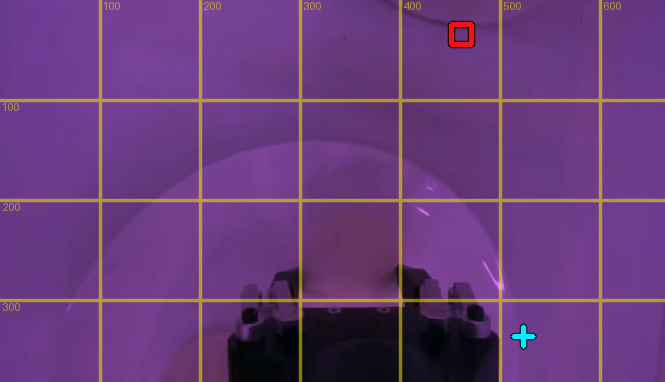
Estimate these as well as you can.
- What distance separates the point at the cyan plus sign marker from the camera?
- 298 millimetres
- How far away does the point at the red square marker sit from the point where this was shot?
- 272 millimetres
